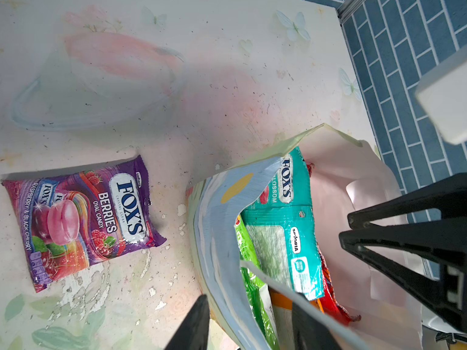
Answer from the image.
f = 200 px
1. What left-right shift would put the TCP in line with the purple packet? No need to be exact.
left by 22 centimeters
2. fingertips to the purple packet, forward component along the gripper's axis only? No need to be exact.
about 16 centimeters
